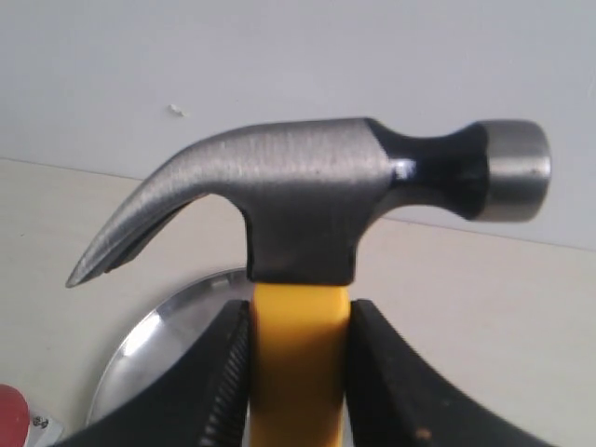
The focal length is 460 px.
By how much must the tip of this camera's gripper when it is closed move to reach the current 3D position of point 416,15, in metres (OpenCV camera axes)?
(0.085, -0.166, 0.205)

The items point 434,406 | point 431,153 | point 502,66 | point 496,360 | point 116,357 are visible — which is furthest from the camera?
point 116,357

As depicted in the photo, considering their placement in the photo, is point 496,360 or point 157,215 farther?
point 496,360

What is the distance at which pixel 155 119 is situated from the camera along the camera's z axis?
1.705 feet

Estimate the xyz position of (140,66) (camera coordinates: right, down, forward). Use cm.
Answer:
(-15.6, -13.9, 46.1)

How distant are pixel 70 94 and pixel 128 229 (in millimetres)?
507

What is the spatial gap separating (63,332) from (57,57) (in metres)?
0.29

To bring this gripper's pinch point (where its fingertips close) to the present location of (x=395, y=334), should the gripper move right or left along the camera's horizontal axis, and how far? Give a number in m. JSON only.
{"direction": "right", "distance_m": 0.021}

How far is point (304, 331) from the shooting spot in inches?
3.88

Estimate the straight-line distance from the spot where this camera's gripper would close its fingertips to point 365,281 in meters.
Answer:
0.36

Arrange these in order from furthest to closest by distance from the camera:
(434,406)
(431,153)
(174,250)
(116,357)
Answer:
1. (174,250)
2. (116,357)
3. (431,153)
4. (434,406)

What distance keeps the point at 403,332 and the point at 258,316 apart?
36.1cm

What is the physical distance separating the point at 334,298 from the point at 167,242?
0.48 meters

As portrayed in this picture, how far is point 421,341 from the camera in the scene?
42.3cm

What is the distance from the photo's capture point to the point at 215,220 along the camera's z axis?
1.854 ft

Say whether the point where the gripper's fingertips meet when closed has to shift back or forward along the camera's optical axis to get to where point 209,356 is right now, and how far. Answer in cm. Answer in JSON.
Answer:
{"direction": "back", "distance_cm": 3.4}

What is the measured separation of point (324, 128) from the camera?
9.4 cm

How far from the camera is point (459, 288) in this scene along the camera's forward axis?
451mm

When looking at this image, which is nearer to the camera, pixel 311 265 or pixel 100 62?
pixel 311 265

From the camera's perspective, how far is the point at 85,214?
0.61 m

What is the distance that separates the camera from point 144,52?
1.455ft

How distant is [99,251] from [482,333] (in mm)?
393

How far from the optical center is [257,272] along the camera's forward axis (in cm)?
10.0

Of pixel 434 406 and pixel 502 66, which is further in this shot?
pixel 502 66

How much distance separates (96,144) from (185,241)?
7.28 inches

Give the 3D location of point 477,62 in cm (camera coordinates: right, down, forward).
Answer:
(13.3, -10.6, 34.0)

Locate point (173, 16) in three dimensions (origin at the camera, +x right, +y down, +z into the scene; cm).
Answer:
(-10.6, -16.3, 39.8)
